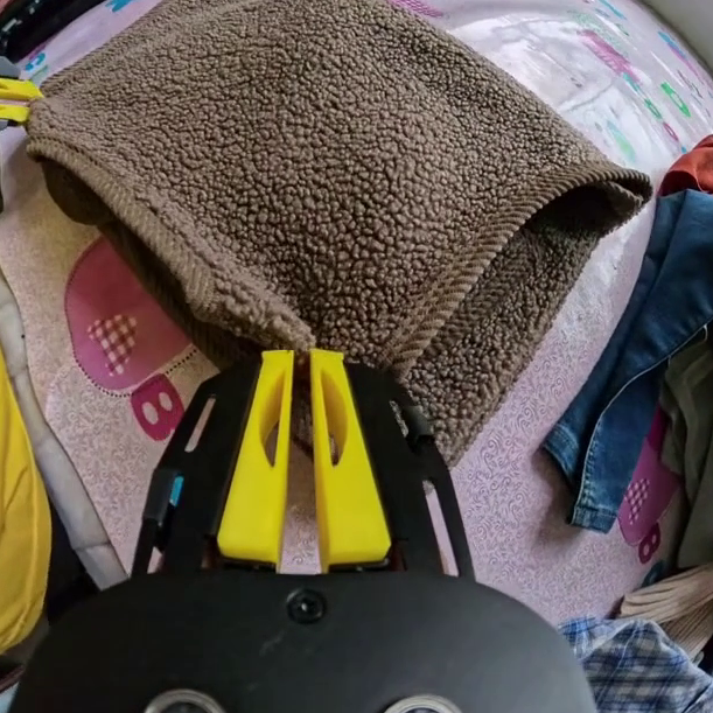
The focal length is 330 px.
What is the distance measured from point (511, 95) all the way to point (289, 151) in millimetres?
193

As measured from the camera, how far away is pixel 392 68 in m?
0.196

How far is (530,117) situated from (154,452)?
1.287ft

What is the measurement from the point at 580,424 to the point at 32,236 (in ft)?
1.735

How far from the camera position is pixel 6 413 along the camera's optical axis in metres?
0.164

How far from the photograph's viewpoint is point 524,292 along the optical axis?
0.227 m

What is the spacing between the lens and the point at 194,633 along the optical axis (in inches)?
1.45

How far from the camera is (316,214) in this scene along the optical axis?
0.186 m

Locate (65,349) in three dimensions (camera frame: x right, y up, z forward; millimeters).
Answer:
(-238, 5, 201)

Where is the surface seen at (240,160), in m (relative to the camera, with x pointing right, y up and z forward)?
(-0.071, 0.129, 0.183)

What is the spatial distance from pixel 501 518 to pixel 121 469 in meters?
0.303

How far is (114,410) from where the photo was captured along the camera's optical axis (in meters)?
0.205

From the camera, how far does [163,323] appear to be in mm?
214

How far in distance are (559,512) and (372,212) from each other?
0.931ft

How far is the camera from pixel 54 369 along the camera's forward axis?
0.198 metres

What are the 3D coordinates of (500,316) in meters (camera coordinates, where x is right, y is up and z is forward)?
(0.101, 0.027, 0.222)

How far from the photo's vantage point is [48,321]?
0.201 metres

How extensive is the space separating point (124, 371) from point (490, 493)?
29.9 centimetres

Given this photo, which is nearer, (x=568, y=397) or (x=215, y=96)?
(x=215, y=96)
